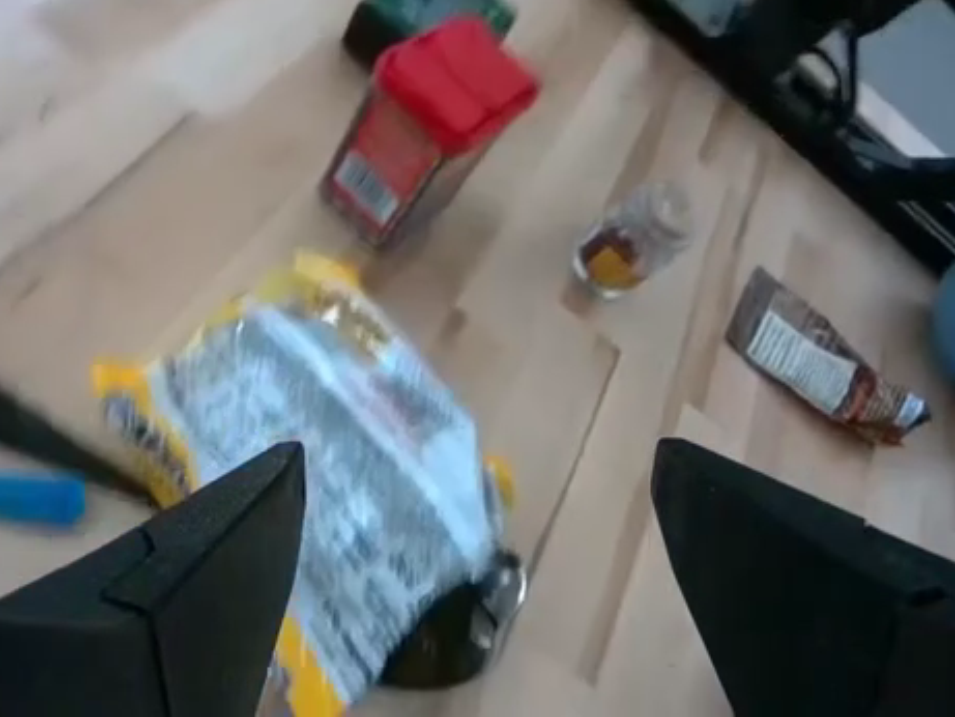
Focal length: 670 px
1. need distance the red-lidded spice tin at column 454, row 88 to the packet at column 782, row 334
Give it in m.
0.270 m
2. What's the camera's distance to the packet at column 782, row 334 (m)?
0.402 m
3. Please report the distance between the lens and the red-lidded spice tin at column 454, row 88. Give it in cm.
25.0 cm
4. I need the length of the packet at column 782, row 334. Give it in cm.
11.8 cm
